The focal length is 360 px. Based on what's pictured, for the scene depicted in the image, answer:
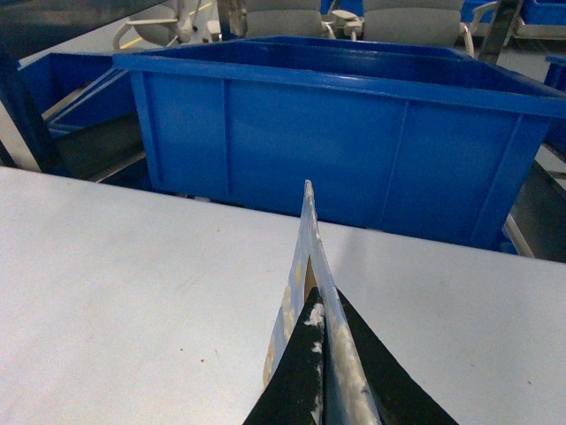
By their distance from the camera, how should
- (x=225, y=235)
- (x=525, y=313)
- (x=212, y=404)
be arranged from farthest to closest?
(x=225, y=235) → (x=525, y=313) → (x=212, y=404)

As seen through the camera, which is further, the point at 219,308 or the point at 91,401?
the point at 219,308

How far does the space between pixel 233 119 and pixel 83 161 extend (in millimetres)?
303

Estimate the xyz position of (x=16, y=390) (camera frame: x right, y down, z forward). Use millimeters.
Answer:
(-188, 115, 241)

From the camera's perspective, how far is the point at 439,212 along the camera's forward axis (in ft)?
1.284

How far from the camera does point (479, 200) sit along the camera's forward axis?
14.80 inches

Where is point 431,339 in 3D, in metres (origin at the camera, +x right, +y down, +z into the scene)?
(0.107, 0.091, 0.271)

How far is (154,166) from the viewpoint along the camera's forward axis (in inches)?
17.86

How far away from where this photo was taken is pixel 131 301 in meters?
0.299

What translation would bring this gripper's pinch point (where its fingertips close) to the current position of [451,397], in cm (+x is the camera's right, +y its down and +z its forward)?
(10.0, 9.7, 13.8)

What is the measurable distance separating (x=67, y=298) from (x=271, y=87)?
27.4 cm

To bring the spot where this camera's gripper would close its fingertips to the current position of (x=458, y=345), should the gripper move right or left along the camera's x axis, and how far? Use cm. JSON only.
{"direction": "right", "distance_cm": 11.8}

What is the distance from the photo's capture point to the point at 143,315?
0.287m

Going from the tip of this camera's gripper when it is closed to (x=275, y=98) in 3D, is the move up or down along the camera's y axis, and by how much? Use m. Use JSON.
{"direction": "up", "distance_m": 0.151}

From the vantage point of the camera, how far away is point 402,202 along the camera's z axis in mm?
395

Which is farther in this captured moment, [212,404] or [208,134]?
[208,134]

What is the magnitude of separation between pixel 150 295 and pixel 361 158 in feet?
0.811

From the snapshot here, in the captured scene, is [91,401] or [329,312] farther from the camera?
[91,401]

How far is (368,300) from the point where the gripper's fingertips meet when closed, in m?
0.211

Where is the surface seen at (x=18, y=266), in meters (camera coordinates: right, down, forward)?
(-0.257, 0.043, 0.331)

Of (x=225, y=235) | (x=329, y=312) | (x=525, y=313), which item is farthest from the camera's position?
(x=225, y=235)

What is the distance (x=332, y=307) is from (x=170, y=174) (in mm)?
416

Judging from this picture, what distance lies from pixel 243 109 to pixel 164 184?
15.9 cm

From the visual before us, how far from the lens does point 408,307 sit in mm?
293

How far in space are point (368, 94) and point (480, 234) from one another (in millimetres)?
202

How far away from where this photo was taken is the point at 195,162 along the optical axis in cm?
43.7

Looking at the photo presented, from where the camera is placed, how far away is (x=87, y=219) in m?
0.384
